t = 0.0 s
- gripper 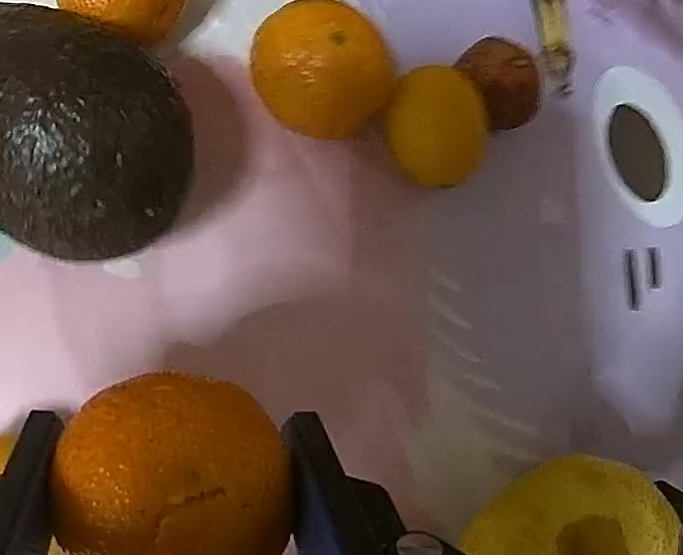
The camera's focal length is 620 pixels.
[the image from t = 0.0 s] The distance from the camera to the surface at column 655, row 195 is 21.2cm.
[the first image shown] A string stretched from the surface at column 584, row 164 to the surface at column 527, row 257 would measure 4.4cm.
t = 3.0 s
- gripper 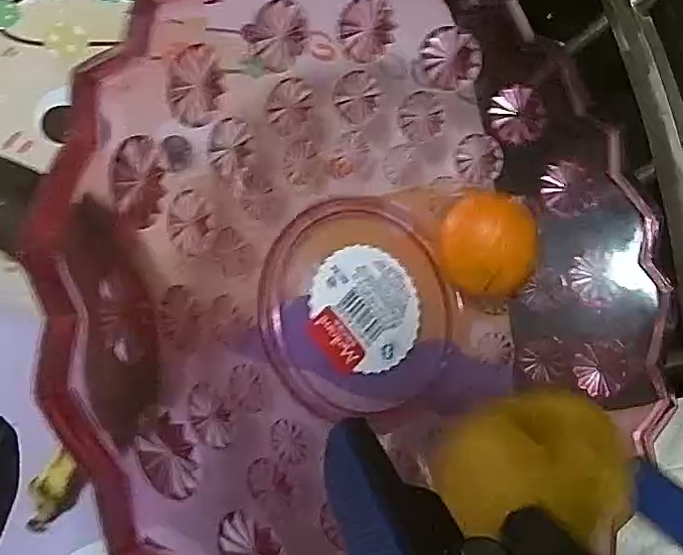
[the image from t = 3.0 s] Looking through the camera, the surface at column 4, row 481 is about 9.0cm away.
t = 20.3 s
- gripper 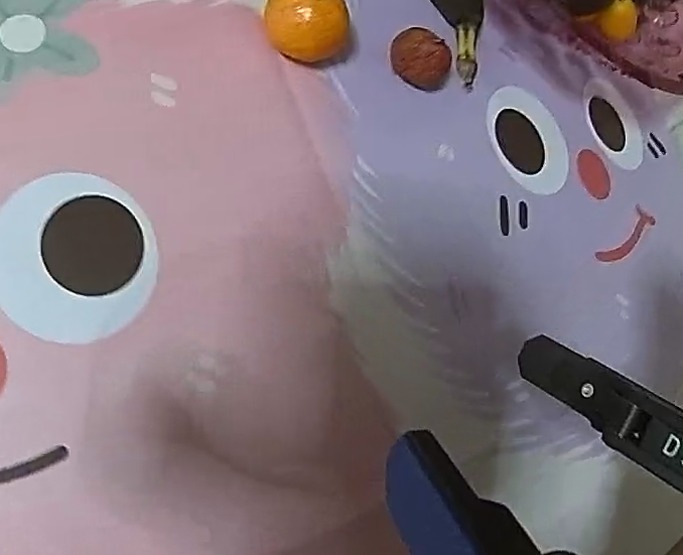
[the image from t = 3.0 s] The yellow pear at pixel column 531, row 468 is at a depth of 18.2cm.
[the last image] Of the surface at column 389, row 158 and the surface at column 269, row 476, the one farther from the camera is the surface at column 389, row 158.
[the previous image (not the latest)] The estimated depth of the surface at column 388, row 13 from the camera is 25.2cm.
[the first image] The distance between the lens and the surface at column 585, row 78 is 20.7cm.
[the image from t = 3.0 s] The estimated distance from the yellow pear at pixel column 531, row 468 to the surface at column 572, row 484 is 1.5cm.
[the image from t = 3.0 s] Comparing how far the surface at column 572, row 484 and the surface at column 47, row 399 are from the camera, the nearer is the surface at column 47, row 399.
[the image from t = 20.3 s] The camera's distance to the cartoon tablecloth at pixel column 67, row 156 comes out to 22.9cm.
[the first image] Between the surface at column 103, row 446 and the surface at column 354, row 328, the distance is 8.6cm.
